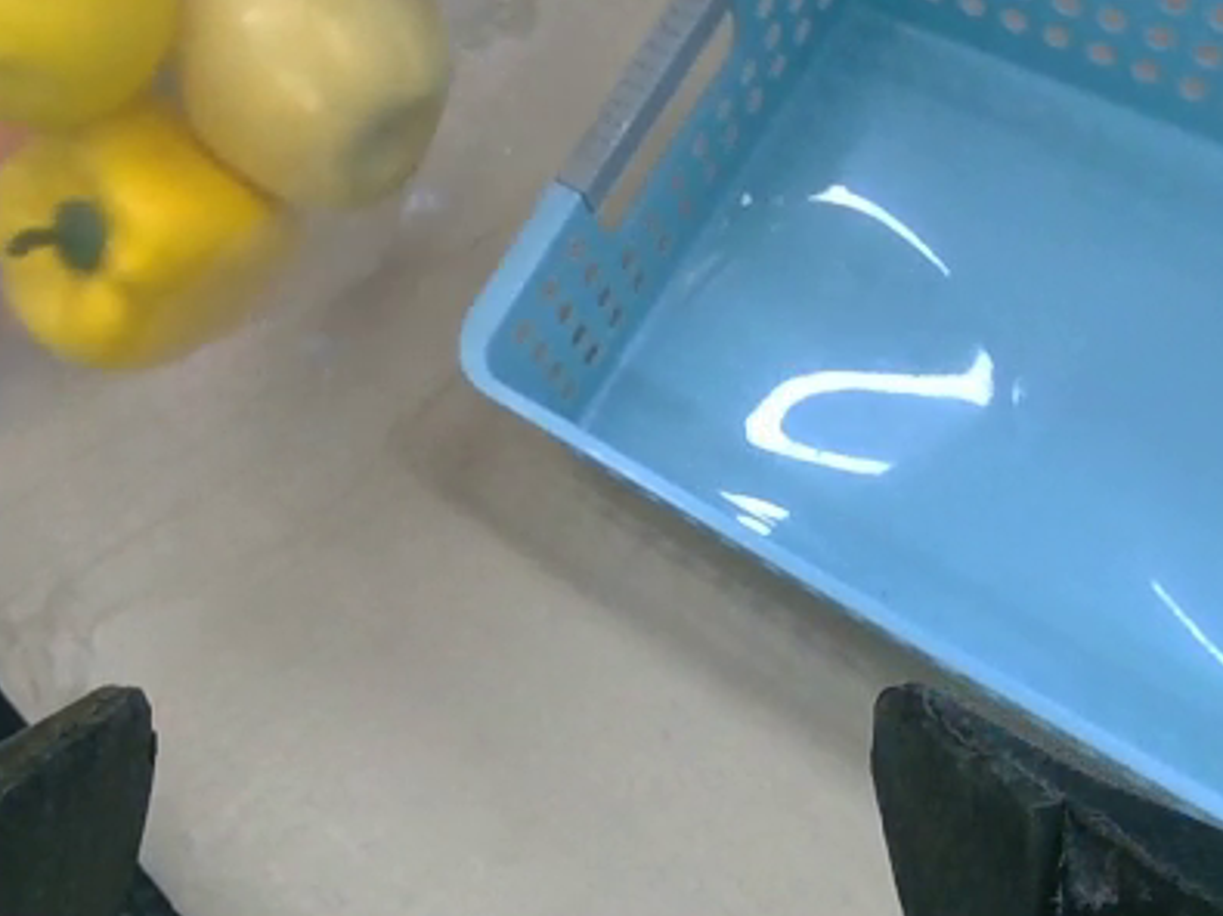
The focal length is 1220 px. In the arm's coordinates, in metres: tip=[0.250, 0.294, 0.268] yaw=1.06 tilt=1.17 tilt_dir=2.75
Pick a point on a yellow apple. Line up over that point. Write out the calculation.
Yellow apple: pixel (314, 60)
Where the gripper would land: (745, 828)
Gap right in the image ≈ -0.077 m
Gap up in the image ≈ 0.179 m
Image right, in the arm's axes = (cos(yaw), sin(yaw)) = (cos(1.06), sin(1.06)) = (0.489, 0.872)
Image up, in the arm's axes = (-sin(yaw), cos(yaw)) = (-0.872, 0.489)
Move = gap right × image right + gap up × image up = -0.077 × (0.489, 0.872) + 0.179 × (-0.872, 0.489) = (-0.194, 0.020) m
New position = tip + move = (0.250, 0.294) + (-0.194, 0.020) = (0.056, 0.314) m
Distance to move = √((-0.194)² + 0.020²) = 0.195 m
Lined up before the move (within 0.02 m)? 0.195 ≥ 0.02, so no
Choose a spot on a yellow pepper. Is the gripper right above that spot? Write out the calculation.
Yellow pepper: pixel (128, 233)
Where the gripper would land: (745, 828)
Gap right in the image ≈ -0.133 m
Gap up in the image ≈ 0.145 m
Image right, in the arm's axes = (cos(yaw), sin(yaw)) = (cos(1.06), sin(1.06)) = (0.489, 0.872)
Image up, in the arm's axes = (-sin(yaw), cos(yaw)) = (-0.872, 0.489)
Move = gap right × image right + gap up × image up = -0.133 × (0.489, 0.872) + 0.145 × (-0.872, 0.489) = (-0.191, -0.045) m
New position = tip + move = (0.250, 0.294) + (-0.191, -0.045) = (0.059, 0.249) m
Distance to move = √((-0.191)² + (-0.045)²) = 0.196 m
Lined up (within 0.02 m)? 0.196 ≥ 0.02, so no
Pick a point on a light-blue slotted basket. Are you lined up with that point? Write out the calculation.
Light-blue slotted basket: pixel (995, 416)
Where the gripper would land: (745, 828)
Gap right in the image ≈ 0.087 m
Gap up in the image ≈ 0.125 m
Image right, in the arm's axes = (cos(yaw), sin(yaw)) = (cos(1.06), sin(1.06)) = (0.489, 0.872)
Image up, in the arm's axes = (-sin(yaw), cos(yaw)) = (-0.872, 0.489)
Move = gap right × image right + gap up × image up = 0.087 × (0.489, 0.872) + 0.125 × (-0.872, 0.489) = (-0.066, 0.137) m
New position = tip + move = (0.250, 0.294) + (-0.066, 0.137) = (0.184, 0.431) m
Distance to move = √((-0.066)² + 0.137²) = 0.152 m
Lined up (within 0.02 m)? 0.152 ≥ 0.02, so no
